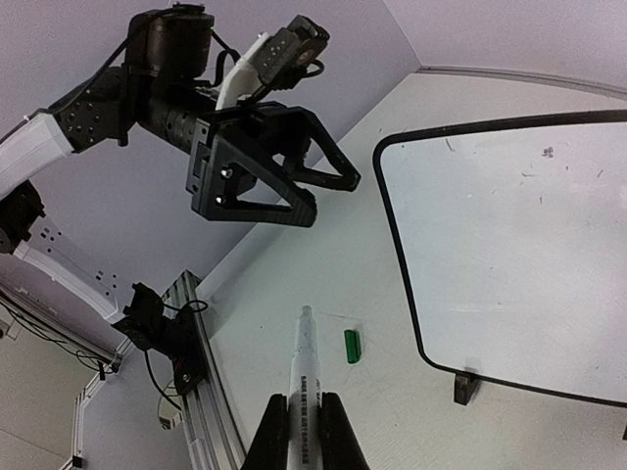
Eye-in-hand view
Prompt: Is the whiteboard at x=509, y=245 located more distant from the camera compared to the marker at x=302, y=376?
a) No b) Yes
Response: b

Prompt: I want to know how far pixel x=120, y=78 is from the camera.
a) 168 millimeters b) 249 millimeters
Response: b

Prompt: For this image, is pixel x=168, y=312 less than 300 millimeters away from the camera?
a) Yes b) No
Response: b

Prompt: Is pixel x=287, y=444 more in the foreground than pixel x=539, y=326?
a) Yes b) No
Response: a

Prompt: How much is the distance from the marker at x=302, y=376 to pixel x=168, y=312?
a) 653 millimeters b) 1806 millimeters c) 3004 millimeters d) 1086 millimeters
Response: a

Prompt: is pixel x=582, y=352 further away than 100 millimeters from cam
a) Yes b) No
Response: a

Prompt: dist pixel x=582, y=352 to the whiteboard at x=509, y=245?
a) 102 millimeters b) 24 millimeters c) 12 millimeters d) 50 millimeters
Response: a

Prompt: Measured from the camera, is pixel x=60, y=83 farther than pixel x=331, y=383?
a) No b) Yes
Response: b

